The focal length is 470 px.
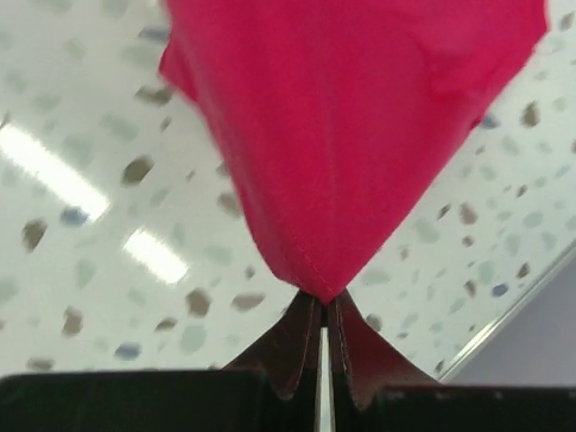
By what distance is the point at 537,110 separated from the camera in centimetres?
34.6

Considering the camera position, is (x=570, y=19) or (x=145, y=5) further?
(x=570, y=19)

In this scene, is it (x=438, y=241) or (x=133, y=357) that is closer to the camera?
(x=133, y=357)

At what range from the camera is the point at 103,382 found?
0.035m

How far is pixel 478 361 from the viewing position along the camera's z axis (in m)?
0.399

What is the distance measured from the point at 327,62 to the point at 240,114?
0.060m

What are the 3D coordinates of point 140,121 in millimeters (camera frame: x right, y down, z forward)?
(-87, -56, 290)

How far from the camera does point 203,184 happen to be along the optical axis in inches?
12.11

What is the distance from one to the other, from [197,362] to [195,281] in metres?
0.063

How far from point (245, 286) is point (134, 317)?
0.250 feet

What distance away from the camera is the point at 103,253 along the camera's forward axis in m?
0.306

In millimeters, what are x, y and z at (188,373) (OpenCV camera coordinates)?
(-7, 12, 35)

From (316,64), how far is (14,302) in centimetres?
23.5

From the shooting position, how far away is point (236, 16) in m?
0.252

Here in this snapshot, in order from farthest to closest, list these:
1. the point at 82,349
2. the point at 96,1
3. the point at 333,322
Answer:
1. the point at 82,349
2. the point at 96,1
3. the point at 333,322

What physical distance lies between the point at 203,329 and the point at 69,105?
0.167 meters

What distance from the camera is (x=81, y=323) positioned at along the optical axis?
1.031ft

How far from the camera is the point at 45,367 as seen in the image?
317mm

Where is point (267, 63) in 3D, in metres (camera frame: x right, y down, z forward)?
(-0.010, -0.082, 0.258)

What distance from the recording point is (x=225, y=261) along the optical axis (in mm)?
325

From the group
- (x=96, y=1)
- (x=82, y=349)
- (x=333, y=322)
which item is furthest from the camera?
(x=82, y=349)

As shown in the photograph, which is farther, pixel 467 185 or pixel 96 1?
pixel 467 185

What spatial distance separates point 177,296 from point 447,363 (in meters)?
0.237
